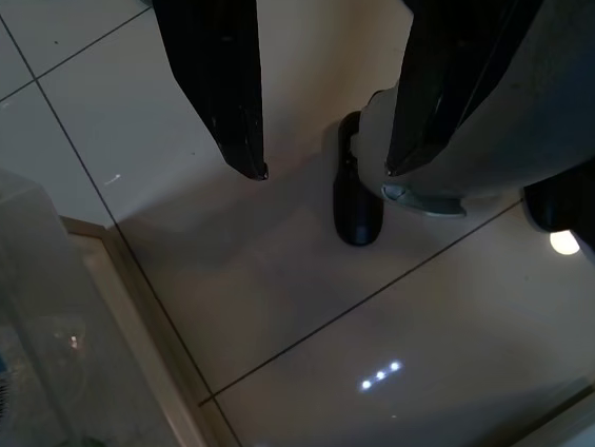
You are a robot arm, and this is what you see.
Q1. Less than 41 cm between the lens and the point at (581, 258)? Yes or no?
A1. No

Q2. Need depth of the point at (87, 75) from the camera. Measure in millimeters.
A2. 645 mm or so.

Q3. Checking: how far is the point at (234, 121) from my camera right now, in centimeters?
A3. Roughly 8.3 cm.

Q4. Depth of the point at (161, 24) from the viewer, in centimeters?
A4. About 7.2 cm from the camera.

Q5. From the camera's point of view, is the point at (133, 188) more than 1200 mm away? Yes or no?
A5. No

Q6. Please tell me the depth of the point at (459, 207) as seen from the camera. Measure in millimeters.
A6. About 292 mm.

